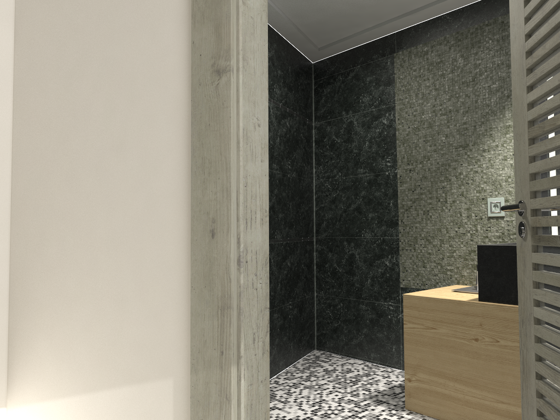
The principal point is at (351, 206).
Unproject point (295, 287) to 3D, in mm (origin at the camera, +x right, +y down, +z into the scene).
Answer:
(-492, 710, 4189)

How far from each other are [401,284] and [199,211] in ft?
9.13

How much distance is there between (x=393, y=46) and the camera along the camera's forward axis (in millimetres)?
4019

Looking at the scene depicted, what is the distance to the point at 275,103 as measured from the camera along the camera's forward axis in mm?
3914

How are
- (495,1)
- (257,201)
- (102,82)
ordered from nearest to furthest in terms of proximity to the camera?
(257,201)
(102,82)
(495,1)

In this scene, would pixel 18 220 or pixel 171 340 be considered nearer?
pixel 171 340

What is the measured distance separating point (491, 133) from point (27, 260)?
9.22 feet

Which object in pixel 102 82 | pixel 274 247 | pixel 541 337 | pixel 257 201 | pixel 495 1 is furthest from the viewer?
pixel 274 247

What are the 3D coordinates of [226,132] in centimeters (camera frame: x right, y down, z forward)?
(-34, -20, 128)

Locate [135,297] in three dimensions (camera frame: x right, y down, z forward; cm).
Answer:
(-65, 27, 144)

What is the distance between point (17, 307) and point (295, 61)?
317 cm

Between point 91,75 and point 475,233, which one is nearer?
point 91,75

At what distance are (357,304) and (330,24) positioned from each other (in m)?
2.39

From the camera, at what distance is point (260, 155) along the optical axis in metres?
1.34

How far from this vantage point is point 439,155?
3.67m

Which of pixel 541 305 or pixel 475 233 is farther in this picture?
pixel 475 233

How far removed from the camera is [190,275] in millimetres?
1343

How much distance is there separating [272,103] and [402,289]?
1837 mm

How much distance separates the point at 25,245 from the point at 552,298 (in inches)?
72.9

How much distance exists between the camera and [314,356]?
14.2 ft

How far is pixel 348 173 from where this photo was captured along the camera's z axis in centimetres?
435

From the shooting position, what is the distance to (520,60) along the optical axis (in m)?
1.84

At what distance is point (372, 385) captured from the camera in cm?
351
